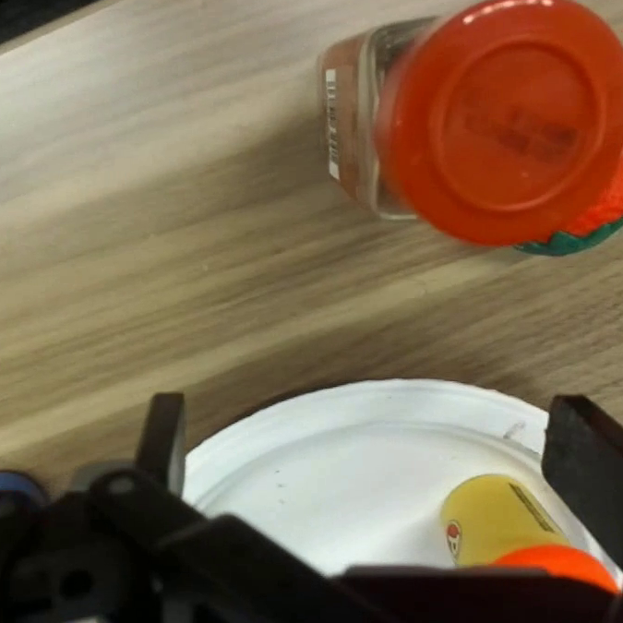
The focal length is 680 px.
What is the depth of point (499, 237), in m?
0.128
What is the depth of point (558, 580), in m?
0.096
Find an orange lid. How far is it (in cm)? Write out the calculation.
Pixel: (506, 109)
Opposite edges: (427, 35), (594, 202)
Size in pixels = √((594 − 427)² + (202 − 35)²) = 236 px
True size ≈ 4.4 cm
Depth = focal length × true size / size in pixels = 680 × 4.4 / 236 = 12.7 cm
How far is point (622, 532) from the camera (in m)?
0.129
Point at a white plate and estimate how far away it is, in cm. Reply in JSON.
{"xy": [337, 469], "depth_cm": 26.4}
